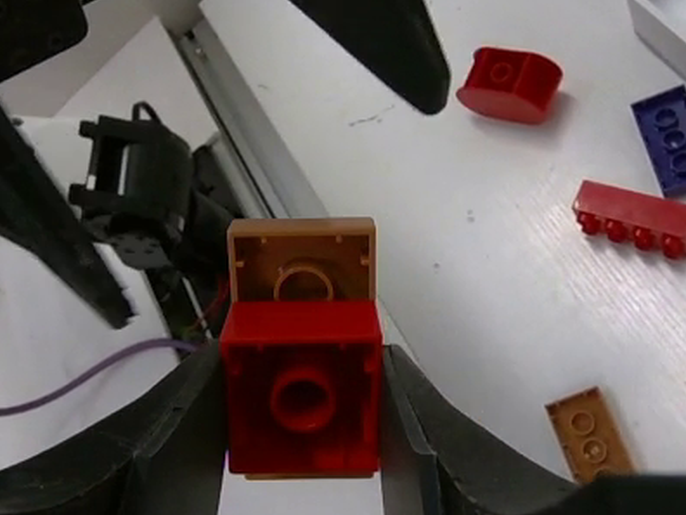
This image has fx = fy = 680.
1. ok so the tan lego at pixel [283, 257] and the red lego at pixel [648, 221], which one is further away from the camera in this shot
The red lego is further.
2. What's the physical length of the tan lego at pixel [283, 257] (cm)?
Roughly 3.2 cm at its longest.
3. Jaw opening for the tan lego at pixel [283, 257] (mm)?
Roughly 18 mm.
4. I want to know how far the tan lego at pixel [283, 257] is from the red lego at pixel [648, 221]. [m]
They're about 0.288 m apart.
